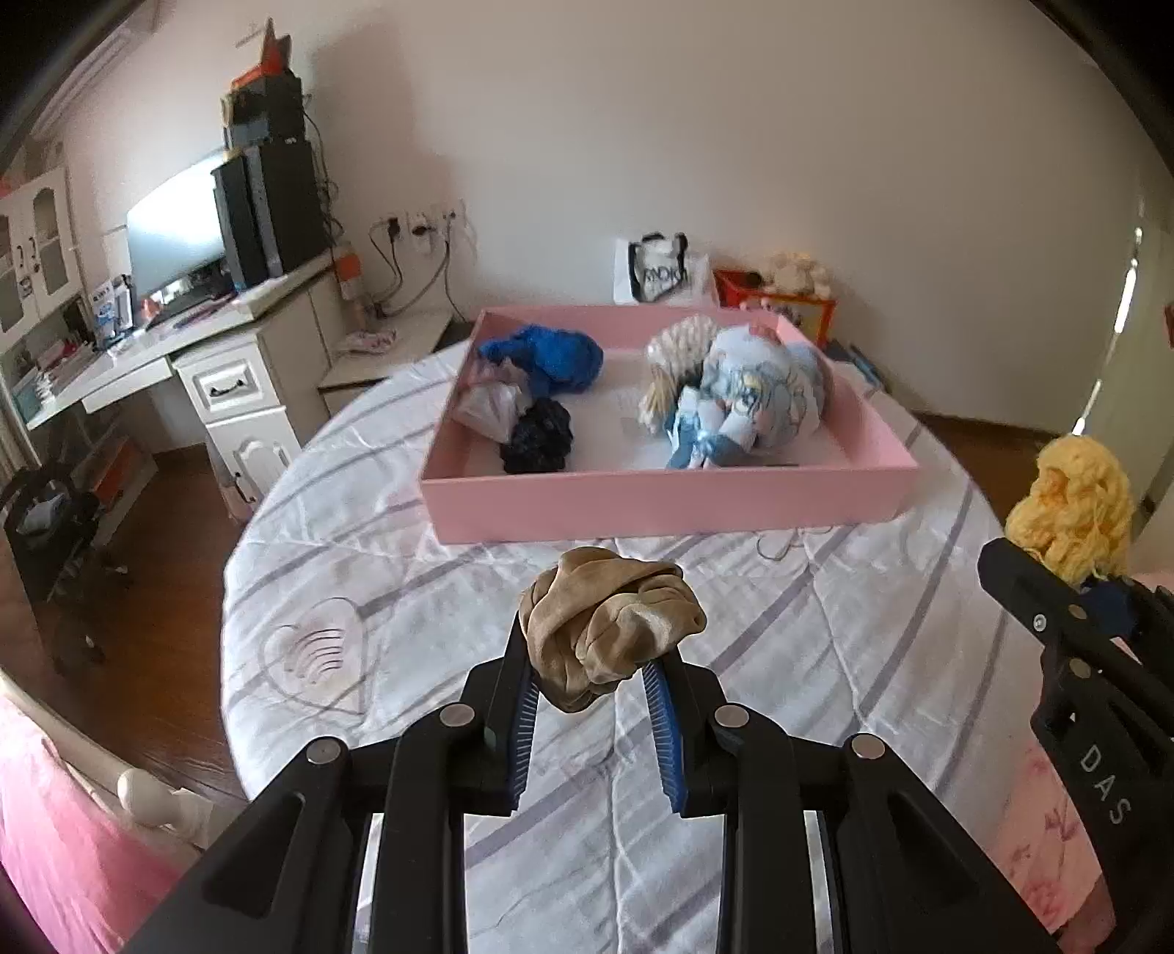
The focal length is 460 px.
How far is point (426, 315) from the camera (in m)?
1.333
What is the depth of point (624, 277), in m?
1.234
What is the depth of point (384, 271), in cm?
121.7
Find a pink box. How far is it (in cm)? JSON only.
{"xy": [862, 475], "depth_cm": 26.4}
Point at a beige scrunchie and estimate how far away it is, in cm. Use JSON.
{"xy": [601, 614], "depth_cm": 9.8}
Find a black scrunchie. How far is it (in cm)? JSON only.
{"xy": [540, 439], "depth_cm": 30.5}
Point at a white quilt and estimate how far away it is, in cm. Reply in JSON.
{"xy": [356, 624], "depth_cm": 23.0}
